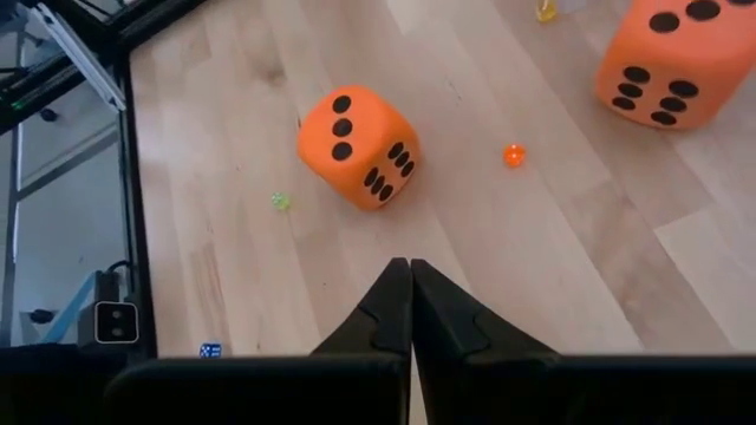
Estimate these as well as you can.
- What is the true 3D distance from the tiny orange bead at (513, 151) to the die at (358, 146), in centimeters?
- Roughly 13.5 centimeters.
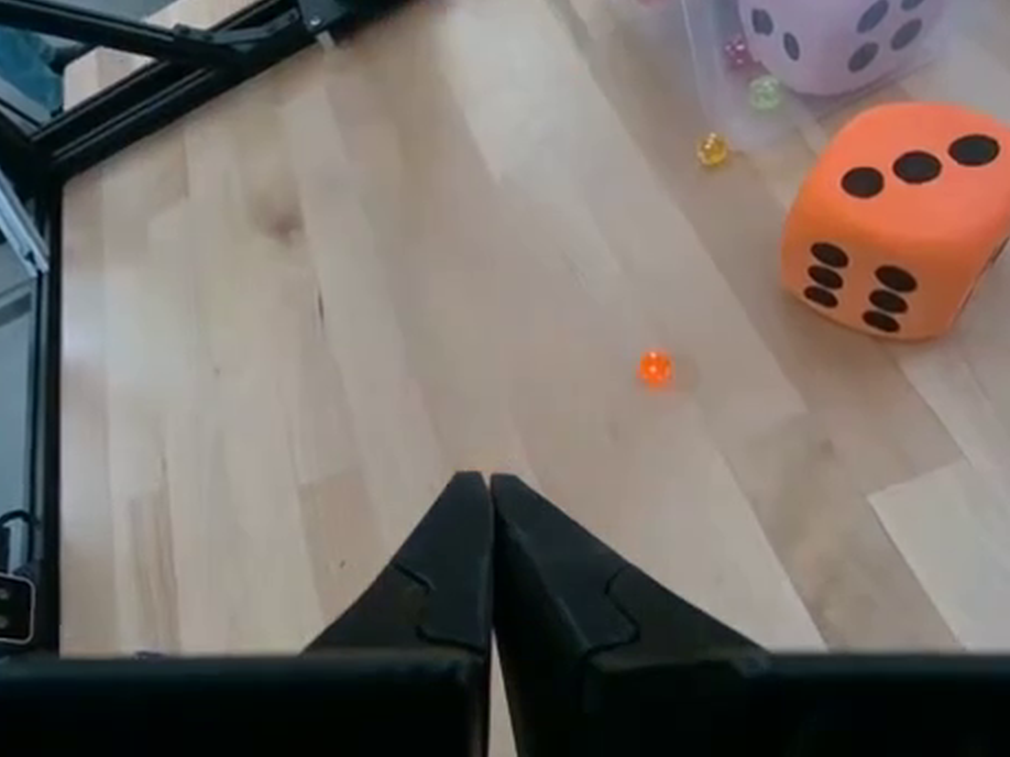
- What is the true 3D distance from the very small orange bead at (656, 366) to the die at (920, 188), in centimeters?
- Roughly 14.2 centimeters.
